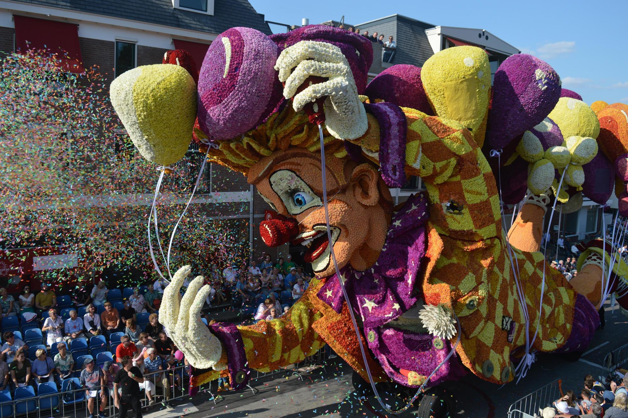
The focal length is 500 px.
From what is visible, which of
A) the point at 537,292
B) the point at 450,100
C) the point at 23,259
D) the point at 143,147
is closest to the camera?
the point at 143,147

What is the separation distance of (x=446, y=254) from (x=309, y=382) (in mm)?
3463

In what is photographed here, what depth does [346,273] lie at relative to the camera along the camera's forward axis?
18.2 ft

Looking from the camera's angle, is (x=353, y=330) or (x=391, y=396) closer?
(x=353, y=330)

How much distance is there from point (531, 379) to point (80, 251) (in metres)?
8.02

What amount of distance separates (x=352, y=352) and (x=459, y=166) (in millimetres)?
2364

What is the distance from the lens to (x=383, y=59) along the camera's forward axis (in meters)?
17.0

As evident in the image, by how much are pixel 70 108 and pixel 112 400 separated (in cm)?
543

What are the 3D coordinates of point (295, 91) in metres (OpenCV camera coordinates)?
(-0.15, -0.95, 4.07)

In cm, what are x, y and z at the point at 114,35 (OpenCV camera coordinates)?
(-456, -395, 1147)

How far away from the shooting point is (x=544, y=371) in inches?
323

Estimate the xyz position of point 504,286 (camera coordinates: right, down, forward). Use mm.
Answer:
(2186, 890, 5777)

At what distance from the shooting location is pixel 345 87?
13.5 ft

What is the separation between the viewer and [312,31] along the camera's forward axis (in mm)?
4684

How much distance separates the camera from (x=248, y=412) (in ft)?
21.9

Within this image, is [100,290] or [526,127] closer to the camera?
[526,127]

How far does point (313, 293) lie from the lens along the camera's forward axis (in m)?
5.86

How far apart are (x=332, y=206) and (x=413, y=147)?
97 cm

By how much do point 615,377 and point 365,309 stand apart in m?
4.88

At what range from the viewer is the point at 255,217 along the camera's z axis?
1361 centimetres

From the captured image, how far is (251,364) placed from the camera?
205 inches

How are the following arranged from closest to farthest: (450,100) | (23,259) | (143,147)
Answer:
(143,147), (450,100), (23,259)
